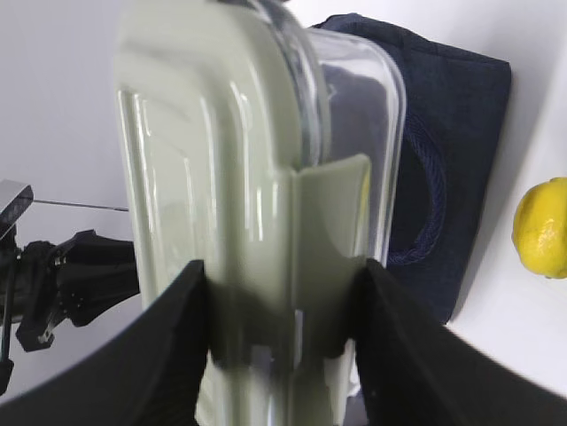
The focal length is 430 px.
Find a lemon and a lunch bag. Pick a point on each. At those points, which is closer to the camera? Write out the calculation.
Lemon: pixel (542, 227), depth ≈ 29.0 cm
Lunch bag: pixel (452, 133), depth ≈ 34.5 cm
Depths: 29.0 < 34.5
Closer to the camera: lemon
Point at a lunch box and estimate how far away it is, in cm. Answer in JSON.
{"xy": [240, 177], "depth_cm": 9.2}
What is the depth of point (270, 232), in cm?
8.9
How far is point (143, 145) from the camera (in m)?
0.141
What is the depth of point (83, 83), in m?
0.885
